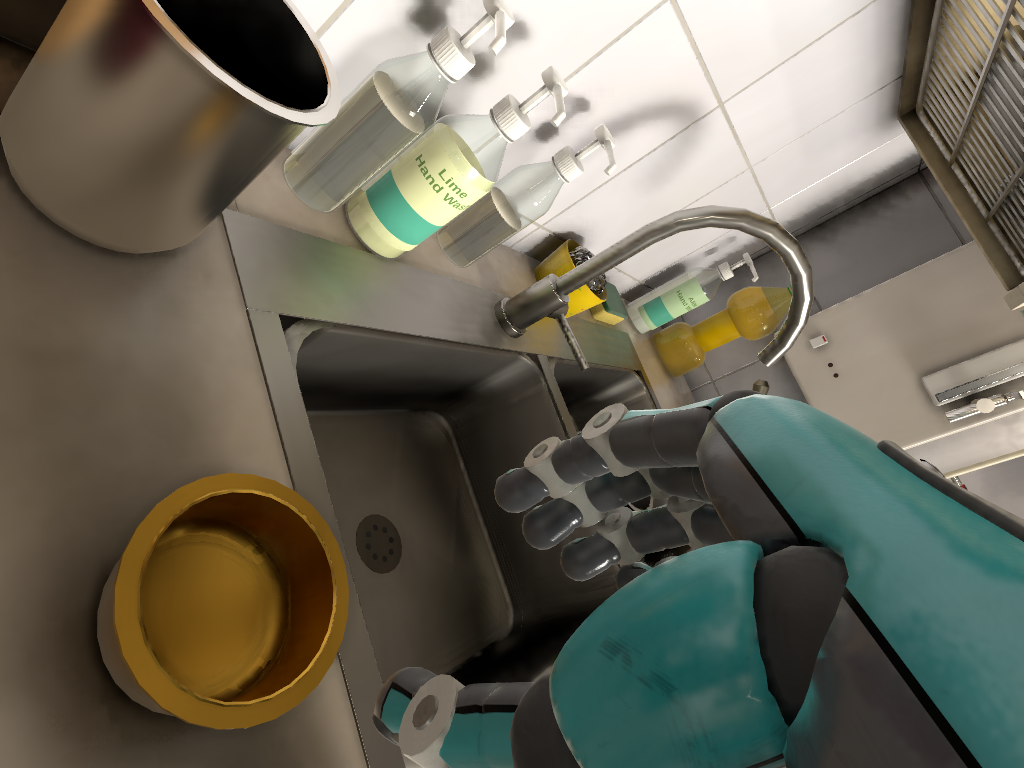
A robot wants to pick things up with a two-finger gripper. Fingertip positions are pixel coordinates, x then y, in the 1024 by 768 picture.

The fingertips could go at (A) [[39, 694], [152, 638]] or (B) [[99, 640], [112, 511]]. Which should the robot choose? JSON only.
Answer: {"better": "A", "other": "finger_hits_object"}

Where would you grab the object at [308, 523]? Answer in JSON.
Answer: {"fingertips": [[168, 476], [192, 546]]}

